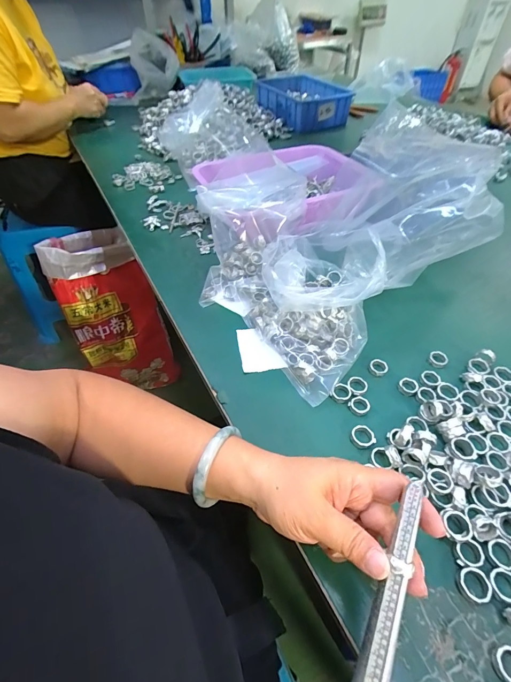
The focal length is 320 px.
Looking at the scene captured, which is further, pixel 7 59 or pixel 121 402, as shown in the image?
pixel 7 59

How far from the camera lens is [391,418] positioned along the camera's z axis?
34.7 cm

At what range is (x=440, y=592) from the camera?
25.0cm

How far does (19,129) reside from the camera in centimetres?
77.3

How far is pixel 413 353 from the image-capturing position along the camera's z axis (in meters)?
0.410

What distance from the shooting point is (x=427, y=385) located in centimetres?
37.4

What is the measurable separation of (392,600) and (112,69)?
1.490 metres

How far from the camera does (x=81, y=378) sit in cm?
29.8

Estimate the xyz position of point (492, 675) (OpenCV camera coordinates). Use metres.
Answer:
(0.161, 0.227, 0.220)

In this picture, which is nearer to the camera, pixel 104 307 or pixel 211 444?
pixel 211 444

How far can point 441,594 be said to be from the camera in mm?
249

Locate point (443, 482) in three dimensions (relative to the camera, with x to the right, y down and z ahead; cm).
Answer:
(17.3, 13.0, 29.7)

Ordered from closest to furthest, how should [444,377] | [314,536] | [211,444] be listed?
[314,536]
[211,444]
[444,377]

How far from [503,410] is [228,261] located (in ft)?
1.273

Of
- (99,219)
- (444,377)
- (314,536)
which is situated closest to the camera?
(314,536)

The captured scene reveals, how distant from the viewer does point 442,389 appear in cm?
36.8

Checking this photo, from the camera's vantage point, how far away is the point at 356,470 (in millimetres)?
233

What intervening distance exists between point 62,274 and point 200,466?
2.776 ft

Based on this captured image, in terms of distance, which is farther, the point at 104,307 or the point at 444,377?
the point at 104,307

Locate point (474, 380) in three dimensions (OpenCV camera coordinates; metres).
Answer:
(0.248, 0.045, 0.366)

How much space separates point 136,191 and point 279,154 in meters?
0.317

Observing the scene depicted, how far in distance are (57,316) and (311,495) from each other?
135.3 centimetres

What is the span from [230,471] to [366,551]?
106mm
